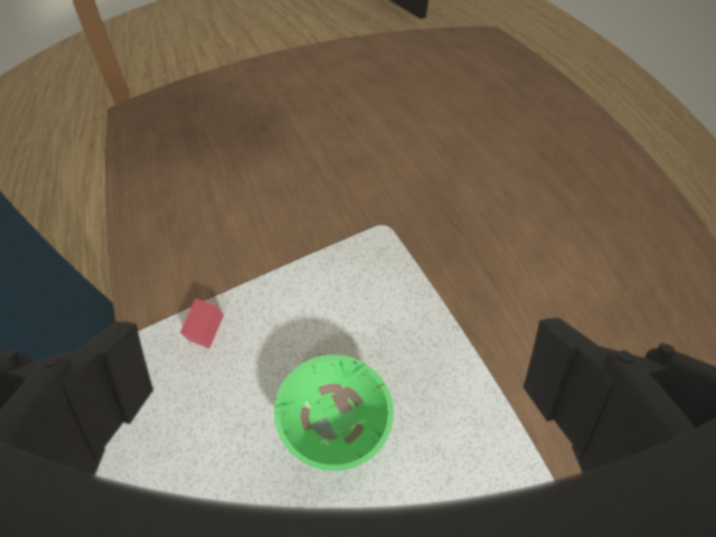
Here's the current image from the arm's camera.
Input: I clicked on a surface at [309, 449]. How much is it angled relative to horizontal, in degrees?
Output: 61
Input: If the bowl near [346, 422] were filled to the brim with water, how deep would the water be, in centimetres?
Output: 3.7
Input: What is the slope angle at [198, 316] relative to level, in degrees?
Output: 0
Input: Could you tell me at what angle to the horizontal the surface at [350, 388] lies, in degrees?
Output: 56
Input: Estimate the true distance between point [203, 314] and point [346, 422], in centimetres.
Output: 16.7
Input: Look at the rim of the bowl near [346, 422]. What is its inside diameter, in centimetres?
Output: 8.6
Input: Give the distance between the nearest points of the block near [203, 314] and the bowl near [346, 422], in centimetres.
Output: 9.3
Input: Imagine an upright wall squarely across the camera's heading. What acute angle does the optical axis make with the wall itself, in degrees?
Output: 30
